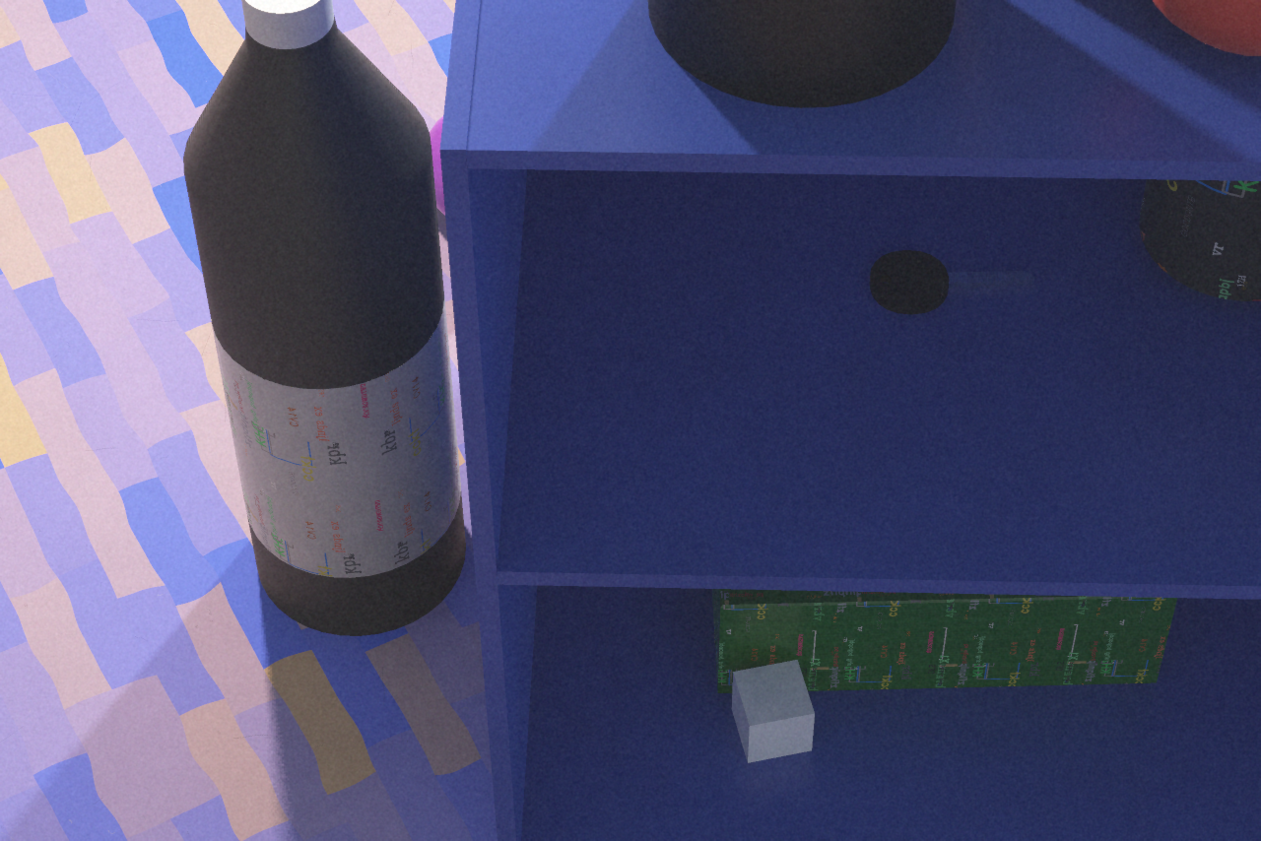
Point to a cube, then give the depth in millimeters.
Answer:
[772, 711], 1049 millimeters

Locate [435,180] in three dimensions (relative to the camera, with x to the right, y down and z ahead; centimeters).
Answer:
(-8.8, -10.9, 123.0)

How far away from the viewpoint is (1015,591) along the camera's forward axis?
0.89 metres

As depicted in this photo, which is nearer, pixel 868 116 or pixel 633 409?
pixel 868 116

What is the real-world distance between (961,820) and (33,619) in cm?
38.7

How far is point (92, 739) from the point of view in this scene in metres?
1.08

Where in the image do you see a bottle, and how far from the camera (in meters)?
(329, 323), 0.969 meters

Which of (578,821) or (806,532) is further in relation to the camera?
(578,821)

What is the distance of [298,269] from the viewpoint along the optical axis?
94.6 centimetres

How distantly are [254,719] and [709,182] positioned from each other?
0.29 meters

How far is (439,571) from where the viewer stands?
1110 mm

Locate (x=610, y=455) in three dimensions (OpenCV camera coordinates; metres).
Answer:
(-0.007, 0.012, 0.918)

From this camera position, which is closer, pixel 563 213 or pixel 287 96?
pixel 287 96

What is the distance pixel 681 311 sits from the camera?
0.96 meters

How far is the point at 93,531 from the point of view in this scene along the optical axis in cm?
115.0

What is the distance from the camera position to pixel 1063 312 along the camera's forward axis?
95.9 cm

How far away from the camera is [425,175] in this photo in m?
0.96

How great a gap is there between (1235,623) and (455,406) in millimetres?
346

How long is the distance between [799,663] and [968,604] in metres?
0.07
